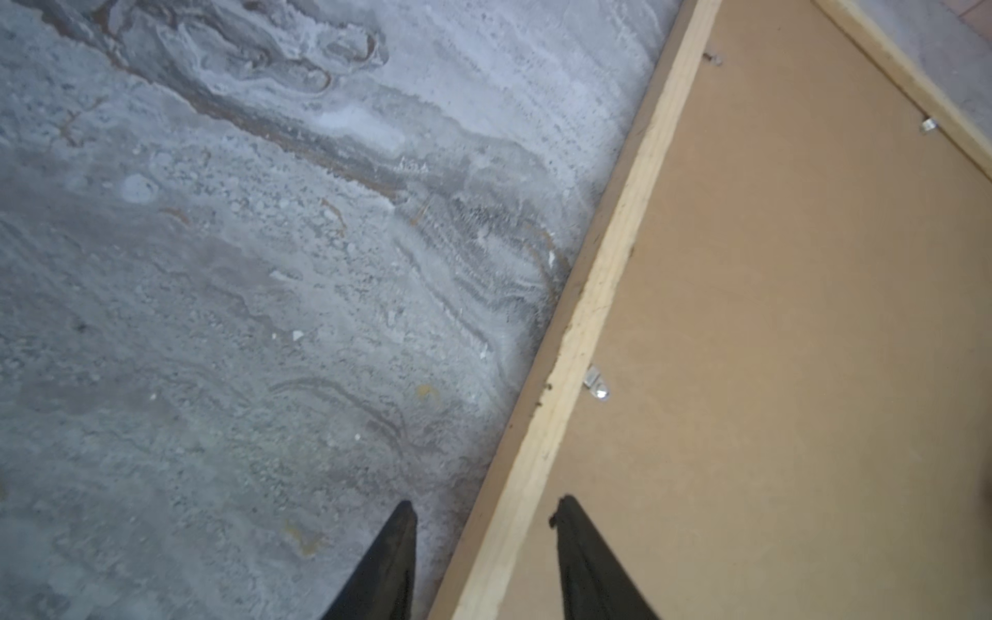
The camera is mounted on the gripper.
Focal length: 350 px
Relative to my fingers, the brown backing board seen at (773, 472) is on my right.
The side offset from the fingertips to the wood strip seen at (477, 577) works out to 0.2 cm to the left.
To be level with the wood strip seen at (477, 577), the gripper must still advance 0.7 cm.
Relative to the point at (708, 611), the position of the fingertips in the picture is higher.
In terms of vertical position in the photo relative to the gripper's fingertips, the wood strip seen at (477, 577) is further down.
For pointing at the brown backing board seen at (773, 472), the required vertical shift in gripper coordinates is down.
